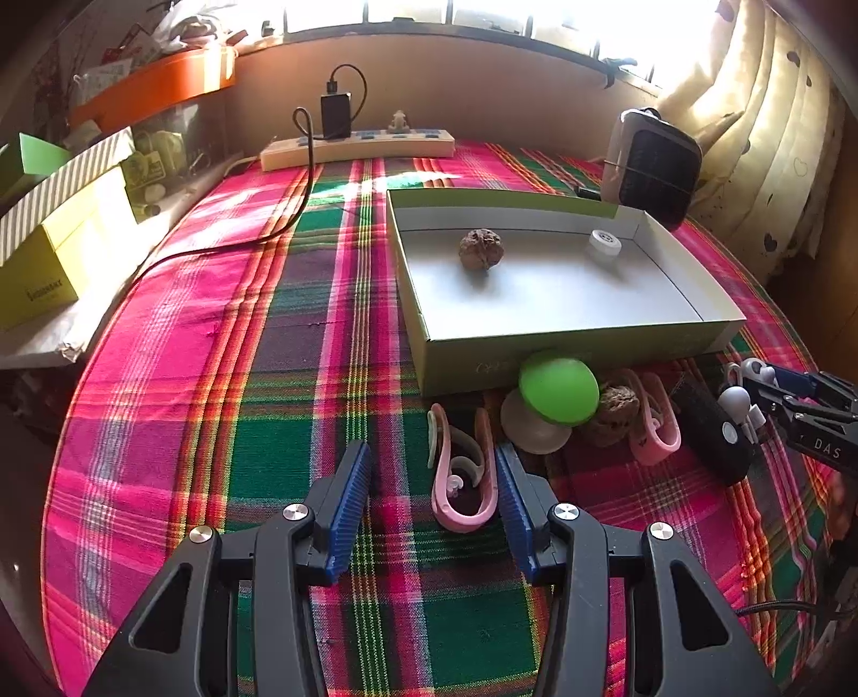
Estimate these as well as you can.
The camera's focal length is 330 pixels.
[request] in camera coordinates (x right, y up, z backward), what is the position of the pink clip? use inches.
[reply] [0.5, -1.7, -4.8]
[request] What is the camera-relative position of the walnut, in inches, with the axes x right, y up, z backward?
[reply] [1.2, 2.7, -7.4]
